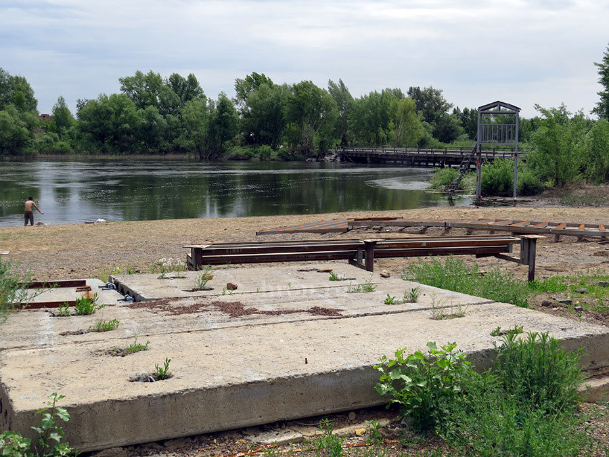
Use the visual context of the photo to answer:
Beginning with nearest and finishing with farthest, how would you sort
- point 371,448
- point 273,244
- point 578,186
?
point 371,448, point 273,244, point 578,186

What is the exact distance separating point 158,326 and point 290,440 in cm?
208

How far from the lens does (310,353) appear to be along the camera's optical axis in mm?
4645

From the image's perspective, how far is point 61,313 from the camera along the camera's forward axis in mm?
5906

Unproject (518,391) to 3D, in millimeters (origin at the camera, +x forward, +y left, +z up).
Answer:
(4215, -1487, -1132)

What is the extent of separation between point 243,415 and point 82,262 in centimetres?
901

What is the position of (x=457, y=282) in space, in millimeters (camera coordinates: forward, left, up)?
(7730, -1943, -689)

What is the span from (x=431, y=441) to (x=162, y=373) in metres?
1.85

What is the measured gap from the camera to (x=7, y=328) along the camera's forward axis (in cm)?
530

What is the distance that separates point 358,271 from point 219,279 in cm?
205

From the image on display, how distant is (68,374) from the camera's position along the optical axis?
4.17 m

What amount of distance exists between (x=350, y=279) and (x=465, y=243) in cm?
274

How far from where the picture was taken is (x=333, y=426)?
4.12 m

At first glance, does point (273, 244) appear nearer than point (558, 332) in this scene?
No

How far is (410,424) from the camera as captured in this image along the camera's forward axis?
13.6 ft

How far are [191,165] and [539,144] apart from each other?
173ft

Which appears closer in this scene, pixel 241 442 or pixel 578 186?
pixel 241 442

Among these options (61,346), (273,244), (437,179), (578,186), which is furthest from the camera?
(437,179)

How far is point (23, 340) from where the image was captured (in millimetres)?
4996

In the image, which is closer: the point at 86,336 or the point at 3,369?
the point at 3,369

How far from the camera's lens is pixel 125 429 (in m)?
3.68

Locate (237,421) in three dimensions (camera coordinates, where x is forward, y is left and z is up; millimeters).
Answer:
(3955, 434, -1256)

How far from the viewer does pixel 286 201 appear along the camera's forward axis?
34594 mm
